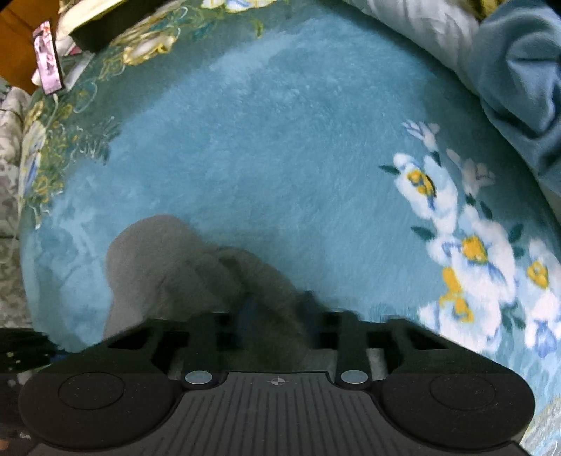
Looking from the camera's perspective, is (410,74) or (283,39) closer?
(410,74)

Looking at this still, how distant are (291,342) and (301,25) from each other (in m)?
0.32

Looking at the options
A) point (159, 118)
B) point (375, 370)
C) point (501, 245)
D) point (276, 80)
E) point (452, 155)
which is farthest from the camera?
point (159, 118)

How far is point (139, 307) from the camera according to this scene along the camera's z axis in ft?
0.51

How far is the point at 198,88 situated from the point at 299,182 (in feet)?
0.53

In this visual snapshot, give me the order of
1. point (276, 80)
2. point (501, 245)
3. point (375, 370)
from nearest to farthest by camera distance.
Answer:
1. point (375, 370)
2. point (501, 245)
3. point (276, 80)

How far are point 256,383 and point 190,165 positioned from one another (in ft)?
0.66

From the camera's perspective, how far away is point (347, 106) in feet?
0.65

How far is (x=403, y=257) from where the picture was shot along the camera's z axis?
16.8 centimetres

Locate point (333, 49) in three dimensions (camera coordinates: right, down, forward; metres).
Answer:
(0.057, -0.195, 0.211)

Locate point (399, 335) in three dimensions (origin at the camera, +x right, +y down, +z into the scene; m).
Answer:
(0.039, 0.030, 0.073)

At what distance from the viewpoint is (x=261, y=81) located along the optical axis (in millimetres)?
220

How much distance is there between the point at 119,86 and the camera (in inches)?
10.92

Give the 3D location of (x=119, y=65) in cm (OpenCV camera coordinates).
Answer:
(-25.6, -28.5, 29.5)

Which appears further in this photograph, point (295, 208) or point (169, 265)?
point (295, 208)

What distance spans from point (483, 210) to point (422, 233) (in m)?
0.06

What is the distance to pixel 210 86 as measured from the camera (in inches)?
9.16

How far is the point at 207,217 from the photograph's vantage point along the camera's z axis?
7.99 inches

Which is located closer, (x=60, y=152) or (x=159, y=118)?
(x=159, y=118)

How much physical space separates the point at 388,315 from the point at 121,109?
1.193 ft

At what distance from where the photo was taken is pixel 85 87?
12.02 inches

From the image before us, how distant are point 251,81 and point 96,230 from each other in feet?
0.72

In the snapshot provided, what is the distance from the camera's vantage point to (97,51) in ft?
1.07
